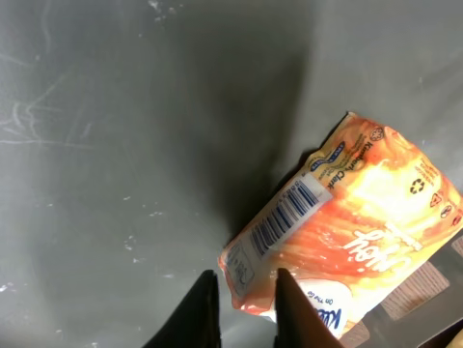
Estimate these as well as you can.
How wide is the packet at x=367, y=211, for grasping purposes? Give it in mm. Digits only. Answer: 66
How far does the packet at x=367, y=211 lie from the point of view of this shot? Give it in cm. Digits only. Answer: 8.8
